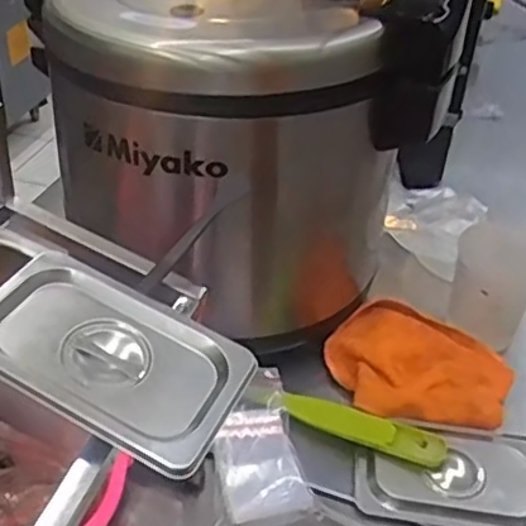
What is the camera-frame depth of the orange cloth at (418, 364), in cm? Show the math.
Edges: (327, 339), (502, 423)
Actual size across the line of sight ≈ 20.1 cm
Apparent size = √((502 − 327)² + (423 − 339)²) = 194 px
Focal length ≈ 720 px
Distance from the camera = focal length × actual size / apparent size = 720 × 20.1 / 194 = 74.6 cm
